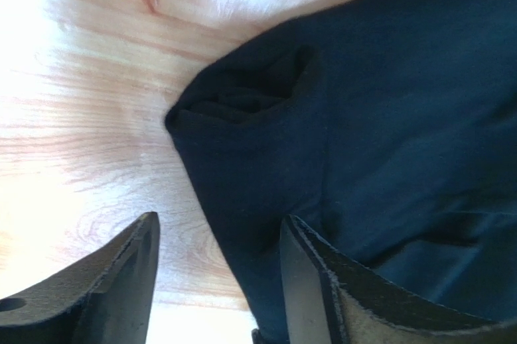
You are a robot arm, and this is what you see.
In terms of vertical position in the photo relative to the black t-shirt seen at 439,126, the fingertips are further down.
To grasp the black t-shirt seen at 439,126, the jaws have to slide right.
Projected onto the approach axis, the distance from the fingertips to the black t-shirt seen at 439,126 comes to 0.050 m.
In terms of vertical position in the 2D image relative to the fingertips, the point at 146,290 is further down.
